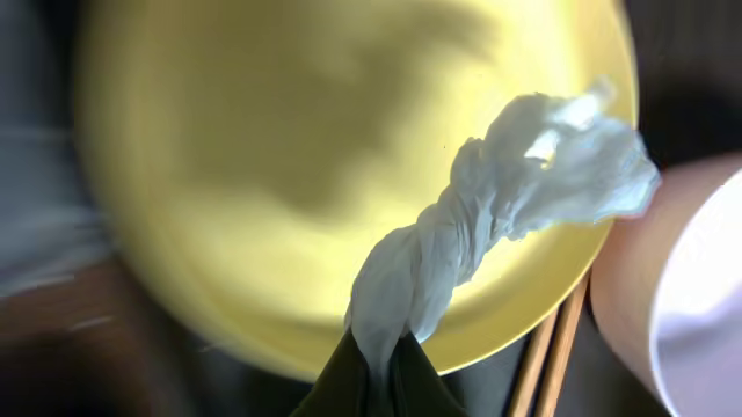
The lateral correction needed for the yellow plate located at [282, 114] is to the left.
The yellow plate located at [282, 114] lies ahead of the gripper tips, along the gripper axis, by 0.07m.
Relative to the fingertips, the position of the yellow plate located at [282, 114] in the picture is higher.
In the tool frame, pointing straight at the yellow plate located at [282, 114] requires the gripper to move up.
